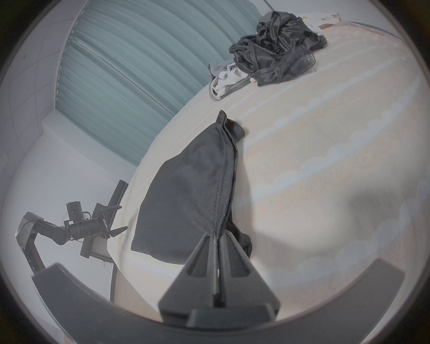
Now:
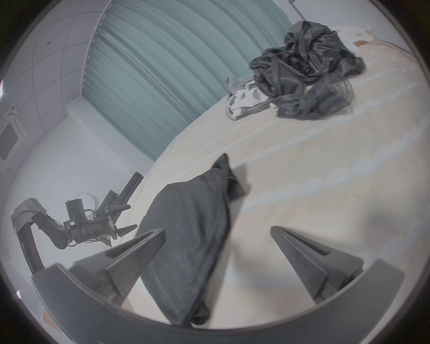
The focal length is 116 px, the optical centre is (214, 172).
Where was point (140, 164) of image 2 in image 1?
[122, 172]
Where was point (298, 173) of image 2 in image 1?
[285, 110]
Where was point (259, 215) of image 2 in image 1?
[264, 143]
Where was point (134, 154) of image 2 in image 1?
[116, 161]
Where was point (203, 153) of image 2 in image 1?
[194, 131]
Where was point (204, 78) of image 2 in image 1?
[180, 74]
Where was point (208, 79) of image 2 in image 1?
[184, 75]
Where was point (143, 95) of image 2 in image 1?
[120, 98]
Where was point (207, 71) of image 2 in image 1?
[183, 67]
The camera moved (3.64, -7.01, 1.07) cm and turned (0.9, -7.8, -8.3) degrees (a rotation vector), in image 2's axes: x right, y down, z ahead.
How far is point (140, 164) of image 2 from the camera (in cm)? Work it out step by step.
Same point in image 1: (122, 172)
Lens distortion: too large to triangulate
Depth by eye ≈ 228.1 cm
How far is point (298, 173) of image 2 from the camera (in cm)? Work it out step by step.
Same point in image 1: (285, 110)
Lens distortion: too large to triangulate
Depth by eye ≈ 10.9 cm
